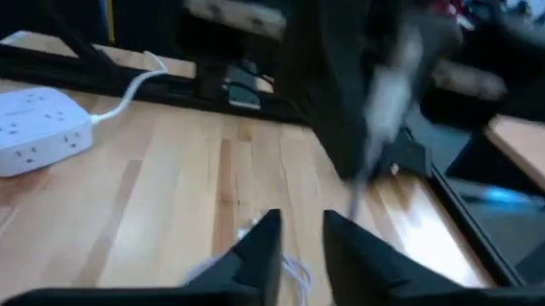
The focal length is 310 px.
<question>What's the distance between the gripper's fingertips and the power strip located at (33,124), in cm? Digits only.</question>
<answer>36.4</answer>
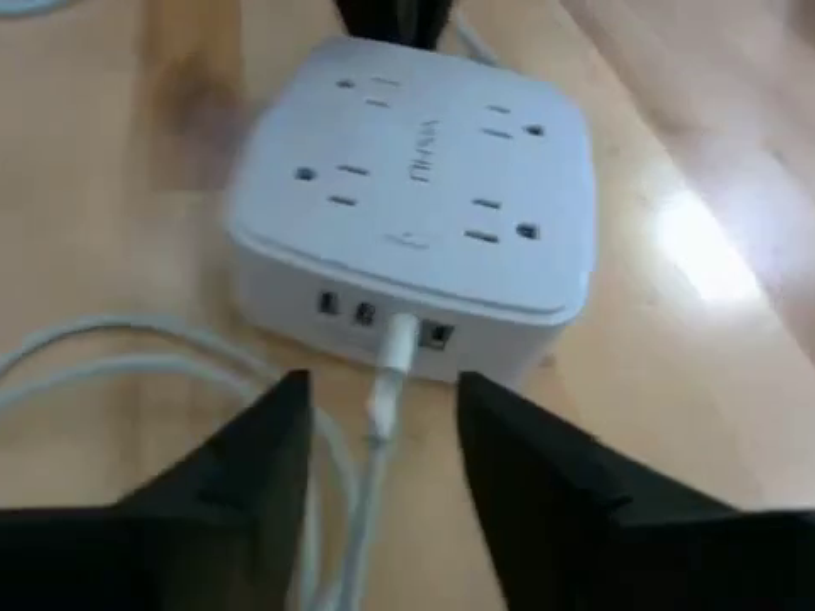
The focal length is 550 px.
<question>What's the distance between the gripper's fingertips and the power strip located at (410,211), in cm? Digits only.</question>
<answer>5.4</answer>
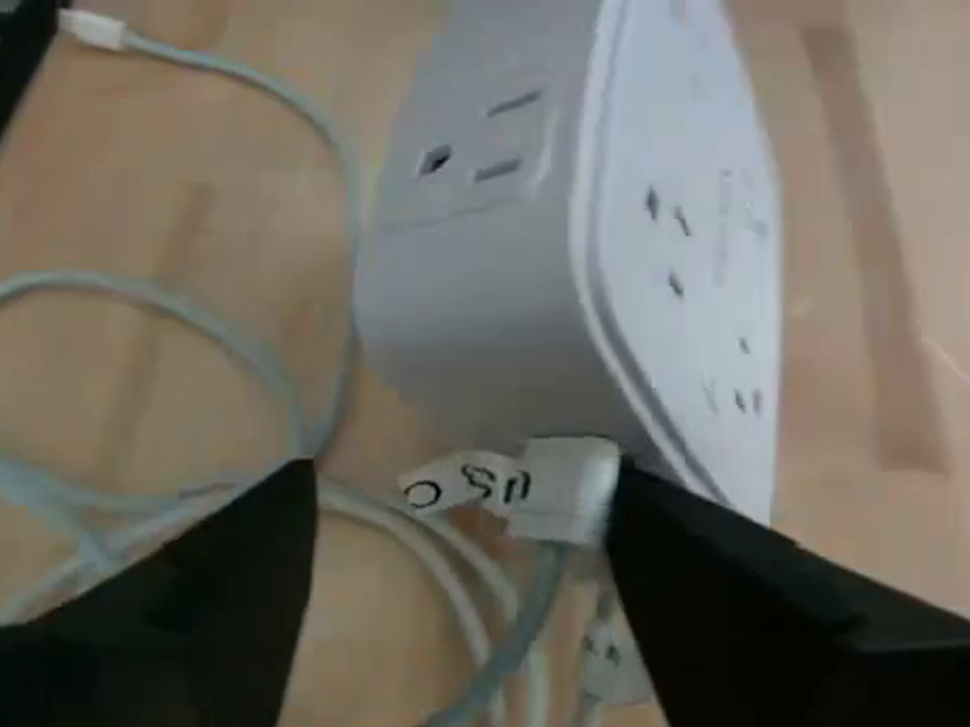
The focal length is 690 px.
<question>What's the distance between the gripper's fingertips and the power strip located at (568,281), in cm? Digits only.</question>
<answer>3.9</answer>
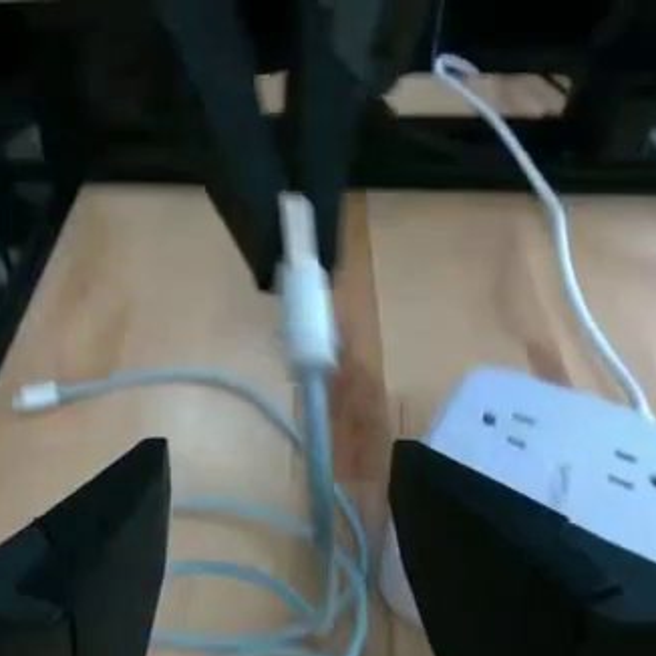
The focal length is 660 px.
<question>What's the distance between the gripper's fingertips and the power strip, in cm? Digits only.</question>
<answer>18.5</answer>
